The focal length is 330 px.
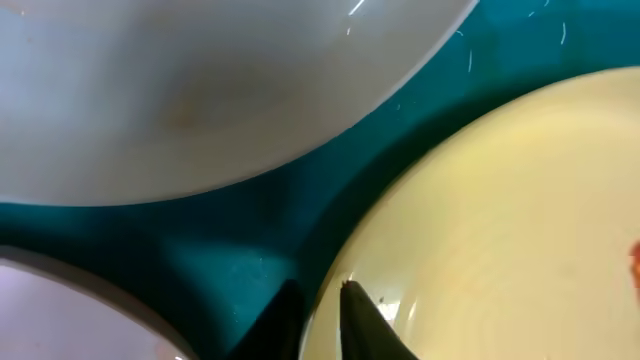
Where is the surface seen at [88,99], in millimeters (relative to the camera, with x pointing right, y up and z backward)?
(-58, 20, -80)

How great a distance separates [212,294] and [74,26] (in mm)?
83

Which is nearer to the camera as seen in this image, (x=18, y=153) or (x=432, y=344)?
(x=18, y=153)

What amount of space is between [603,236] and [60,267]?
0.578 ft

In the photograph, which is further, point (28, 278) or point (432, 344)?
point (432, 344)

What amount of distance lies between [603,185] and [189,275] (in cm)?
14.0

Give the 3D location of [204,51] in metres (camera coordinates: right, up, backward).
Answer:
(-0.029, 0.032, -0.081)

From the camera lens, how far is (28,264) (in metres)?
0.087

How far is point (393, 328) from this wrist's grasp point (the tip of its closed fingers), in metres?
0.031

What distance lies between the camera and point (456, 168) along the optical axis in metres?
0.097

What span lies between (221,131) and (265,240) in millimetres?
38

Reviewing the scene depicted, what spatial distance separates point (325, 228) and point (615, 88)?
9.7 centimetres

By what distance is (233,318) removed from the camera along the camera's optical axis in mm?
112

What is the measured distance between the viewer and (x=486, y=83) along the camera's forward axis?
95 millimetres

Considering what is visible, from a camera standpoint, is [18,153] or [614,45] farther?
[614,45]

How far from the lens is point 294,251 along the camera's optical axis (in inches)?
4.16

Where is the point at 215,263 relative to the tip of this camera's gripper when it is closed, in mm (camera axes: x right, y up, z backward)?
(-33, 7, -9)

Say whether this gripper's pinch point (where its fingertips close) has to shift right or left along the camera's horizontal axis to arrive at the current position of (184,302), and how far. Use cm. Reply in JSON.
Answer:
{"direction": "left", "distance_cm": 4.5}

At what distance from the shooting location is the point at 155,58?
3.13 inches

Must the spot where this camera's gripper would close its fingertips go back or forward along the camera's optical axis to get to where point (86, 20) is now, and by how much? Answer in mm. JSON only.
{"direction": "back", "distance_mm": 21}

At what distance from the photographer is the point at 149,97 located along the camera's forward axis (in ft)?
0.270

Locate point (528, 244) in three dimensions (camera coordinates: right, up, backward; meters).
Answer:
(0.071, -0.022, -0.110)

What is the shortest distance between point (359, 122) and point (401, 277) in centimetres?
5.1

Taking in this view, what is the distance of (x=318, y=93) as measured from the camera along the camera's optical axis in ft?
0.284

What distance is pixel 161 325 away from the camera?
10.1 cm
